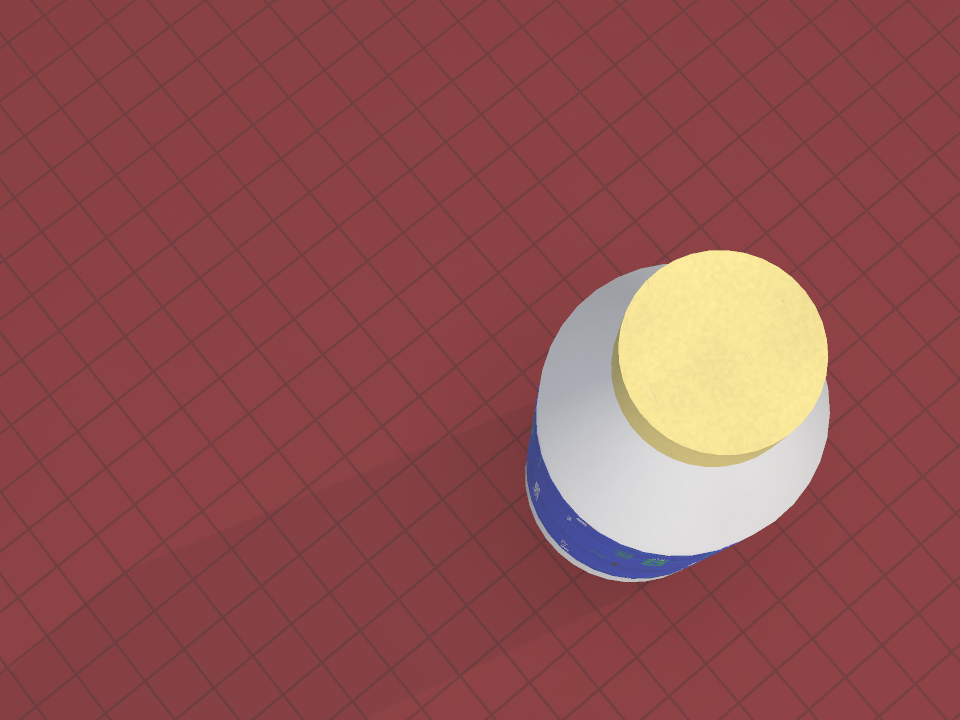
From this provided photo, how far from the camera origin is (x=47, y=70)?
0.377 m

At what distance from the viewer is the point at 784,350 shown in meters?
0.214

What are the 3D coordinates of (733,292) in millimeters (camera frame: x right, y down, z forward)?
(37, -10, 216)

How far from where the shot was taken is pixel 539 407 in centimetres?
25.7

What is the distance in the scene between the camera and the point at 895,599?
0.350 metres

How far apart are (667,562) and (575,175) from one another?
12.2cm

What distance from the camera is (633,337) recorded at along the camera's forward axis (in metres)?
0.215

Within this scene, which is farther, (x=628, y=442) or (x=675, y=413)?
(x=628, y=442)

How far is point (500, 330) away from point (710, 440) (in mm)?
155

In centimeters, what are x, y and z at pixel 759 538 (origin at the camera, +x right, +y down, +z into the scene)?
(6.6, 4.2, 35.3)

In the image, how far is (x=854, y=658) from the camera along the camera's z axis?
0.347 m

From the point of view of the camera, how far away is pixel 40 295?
36.6cm

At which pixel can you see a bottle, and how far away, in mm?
(677, 415), 213 mm

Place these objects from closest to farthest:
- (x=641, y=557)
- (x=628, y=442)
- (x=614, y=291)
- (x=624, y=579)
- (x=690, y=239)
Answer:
(x=628, y=442) < (x=614, y=291) < (x=641, y=557) < (x=624, y=579) < (x=690, y=239)

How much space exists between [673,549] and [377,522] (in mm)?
116

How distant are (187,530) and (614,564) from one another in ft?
0.352

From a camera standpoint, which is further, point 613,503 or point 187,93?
point 187,93

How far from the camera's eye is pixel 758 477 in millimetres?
237
